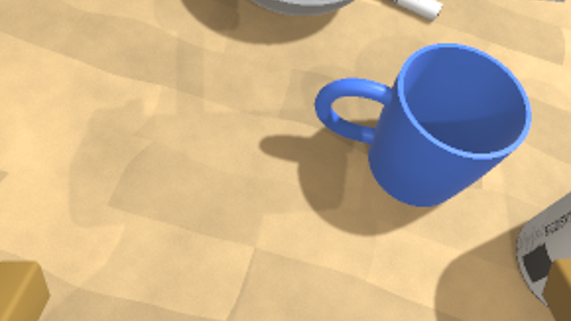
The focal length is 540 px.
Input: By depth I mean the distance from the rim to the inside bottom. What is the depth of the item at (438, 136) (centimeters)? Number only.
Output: 6.9
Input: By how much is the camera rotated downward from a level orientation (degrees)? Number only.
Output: 61
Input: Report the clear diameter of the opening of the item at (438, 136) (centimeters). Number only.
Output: 6.7
